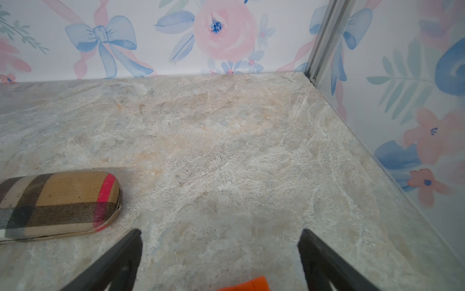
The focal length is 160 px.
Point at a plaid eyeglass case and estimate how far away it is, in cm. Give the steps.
Location: (68, 203)
Endpoints: (56, 173), (62, 236)
Size in the image = √((62 - 56)² + (236 - 173)²) = 63 px
Physical size ≈ 6.4 cm
Depth = focal length × physical size / size in the image = 160 × 6.4 / 63 = 16.3 cm
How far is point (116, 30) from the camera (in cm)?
35.8
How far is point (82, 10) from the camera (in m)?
0.330
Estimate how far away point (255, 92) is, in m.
0.358
